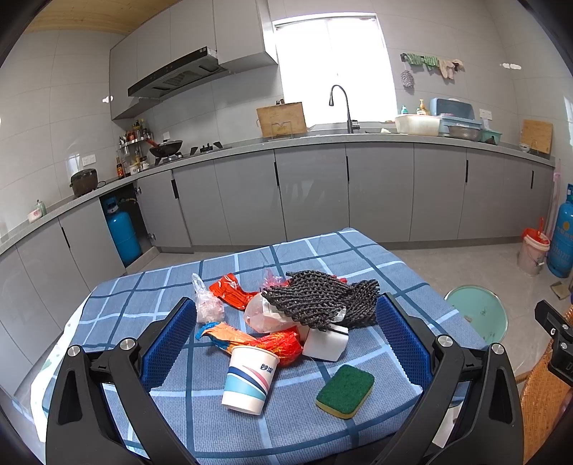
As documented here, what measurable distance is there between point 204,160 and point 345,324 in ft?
4.543

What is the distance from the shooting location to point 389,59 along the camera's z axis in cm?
123.3

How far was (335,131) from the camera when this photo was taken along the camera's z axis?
1606 millimetres

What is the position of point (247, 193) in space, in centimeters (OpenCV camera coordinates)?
(-23.8, -27.4, 142.8)

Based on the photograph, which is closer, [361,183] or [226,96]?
[361,183]

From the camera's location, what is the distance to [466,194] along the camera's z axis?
3.556 ft

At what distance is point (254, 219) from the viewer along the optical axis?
1506 mm

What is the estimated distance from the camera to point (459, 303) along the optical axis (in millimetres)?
481

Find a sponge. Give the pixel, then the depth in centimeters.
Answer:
[345,389], 21.8 centimeters

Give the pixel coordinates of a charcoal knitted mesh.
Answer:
(314, 300)

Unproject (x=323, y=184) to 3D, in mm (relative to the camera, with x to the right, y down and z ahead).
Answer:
(237, -305, 1300)

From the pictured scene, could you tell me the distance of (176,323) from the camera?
8.7 cm

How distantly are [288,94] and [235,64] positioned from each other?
51.3 centimetres

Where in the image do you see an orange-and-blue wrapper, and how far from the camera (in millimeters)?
[222,333], 315 millimeters

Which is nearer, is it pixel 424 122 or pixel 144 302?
pixel 144 302

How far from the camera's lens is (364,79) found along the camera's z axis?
1397mm

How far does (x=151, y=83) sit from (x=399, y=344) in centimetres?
212.1

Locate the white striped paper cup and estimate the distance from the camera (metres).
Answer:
(250, 380), 0.226 metres

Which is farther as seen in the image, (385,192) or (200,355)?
(385,192)

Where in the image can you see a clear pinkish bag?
(206,304)

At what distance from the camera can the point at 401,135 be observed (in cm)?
104.9

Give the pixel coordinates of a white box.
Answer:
[326,344]

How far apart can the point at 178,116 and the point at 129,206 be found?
1008 mm
